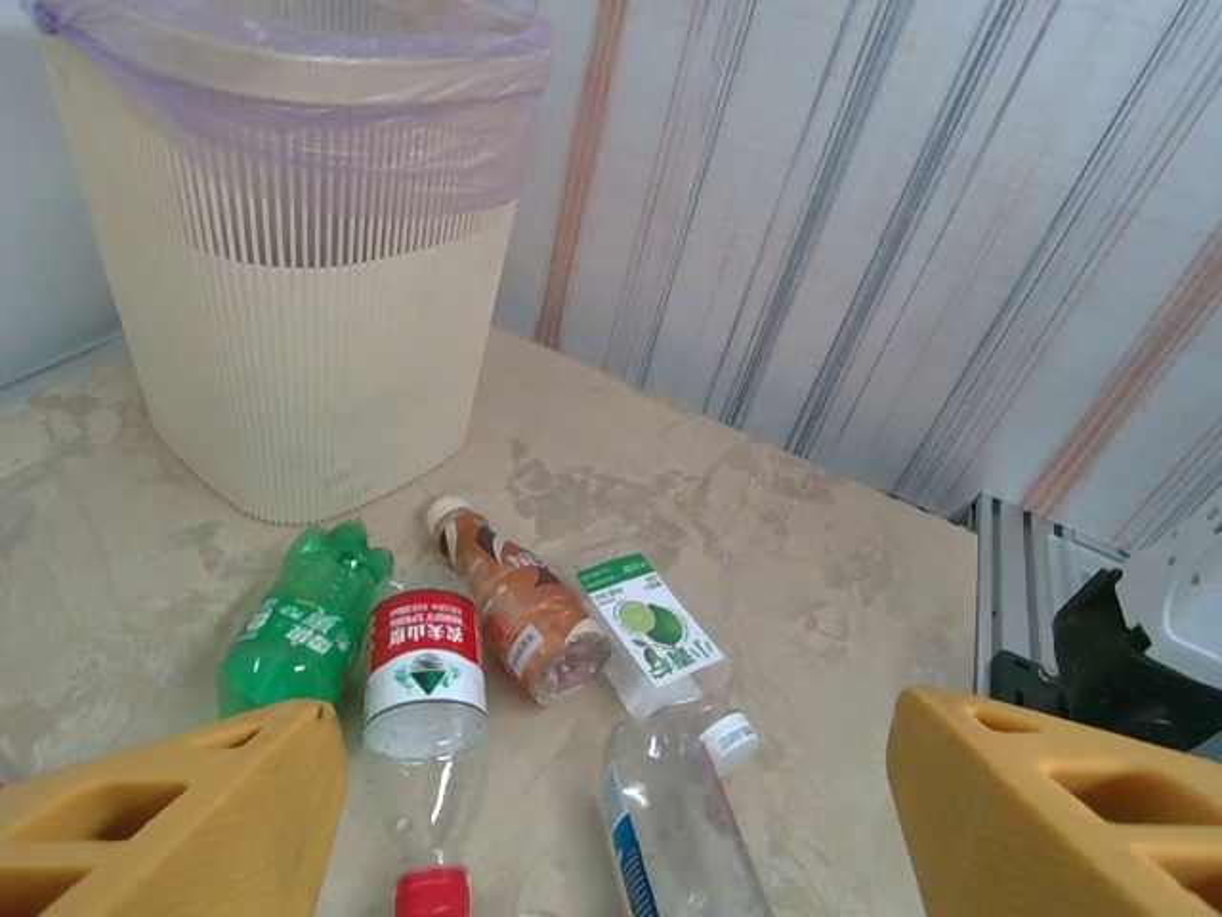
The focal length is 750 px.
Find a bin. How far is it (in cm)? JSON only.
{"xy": [302, 167], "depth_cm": 34.9}
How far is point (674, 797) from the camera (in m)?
0.37
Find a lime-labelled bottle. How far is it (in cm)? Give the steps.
Position in the image: (298, 644)
Endpoints: (260, 603), (356, 651)
Size in the image = sqrt((356 - 260)^2 + (651 - 603)^2) = 107 px
Real size ≈ 5.5 cm
Distance from the camera = focal length * real size / size in the image = 750 * 5.5 / 107 = 38.6 cm
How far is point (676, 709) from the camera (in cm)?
41.6
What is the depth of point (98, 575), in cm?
44.2
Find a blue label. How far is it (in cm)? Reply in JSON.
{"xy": [638, 879], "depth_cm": 34.5}
